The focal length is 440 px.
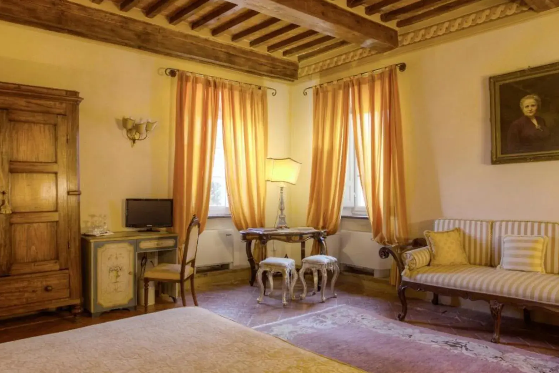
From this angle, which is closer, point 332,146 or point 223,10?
point 223,10

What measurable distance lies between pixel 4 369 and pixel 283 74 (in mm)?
5068

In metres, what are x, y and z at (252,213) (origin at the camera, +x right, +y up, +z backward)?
(-0.35, -0.35, -5.67)

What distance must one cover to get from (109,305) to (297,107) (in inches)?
140

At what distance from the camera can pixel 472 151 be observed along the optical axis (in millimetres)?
4380

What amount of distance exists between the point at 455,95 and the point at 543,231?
1589mm

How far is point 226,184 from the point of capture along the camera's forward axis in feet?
18.1

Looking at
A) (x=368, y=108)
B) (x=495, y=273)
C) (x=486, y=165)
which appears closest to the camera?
(x=495, y=273)

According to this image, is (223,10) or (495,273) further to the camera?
(223,10)

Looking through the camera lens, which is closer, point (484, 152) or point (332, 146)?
point (484, 152)

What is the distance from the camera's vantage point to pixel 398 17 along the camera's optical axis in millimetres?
4671

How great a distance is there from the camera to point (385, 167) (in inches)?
193

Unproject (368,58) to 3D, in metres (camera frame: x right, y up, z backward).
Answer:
(1.07, 1.54, -5.32)

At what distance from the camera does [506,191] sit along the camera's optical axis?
4.14 metres

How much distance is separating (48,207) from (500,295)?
3.81 m

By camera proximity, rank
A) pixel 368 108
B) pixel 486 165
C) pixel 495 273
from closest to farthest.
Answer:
pixel 495 273 < pixel 486 165 < pixel 368 108

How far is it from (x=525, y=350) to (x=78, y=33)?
4834mm

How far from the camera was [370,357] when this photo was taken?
3049 millimetres

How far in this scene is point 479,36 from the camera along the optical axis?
4351mm

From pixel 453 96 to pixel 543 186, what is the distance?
1.25m

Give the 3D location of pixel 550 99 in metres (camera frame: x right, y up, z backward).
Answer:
(2.38, 0.77, -3.86)

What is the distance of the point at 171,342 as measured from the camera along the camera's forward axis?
185cm

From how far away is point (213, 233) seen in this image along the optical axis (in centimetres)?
547
